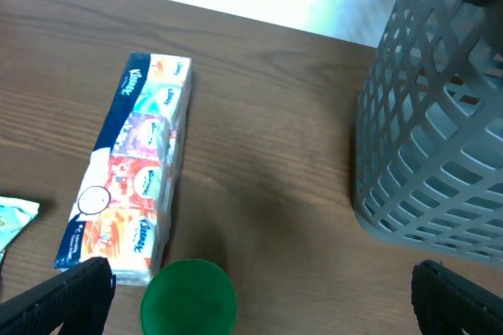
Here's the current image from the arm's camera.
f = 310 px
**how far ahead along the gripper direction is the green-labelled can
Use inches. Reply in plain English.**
The green-labelled can: 3.0 inches.

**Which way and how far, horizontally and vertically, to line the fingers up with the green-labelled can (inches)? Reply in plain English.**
Correction is 2.0 inches left and 4.1 inches down.

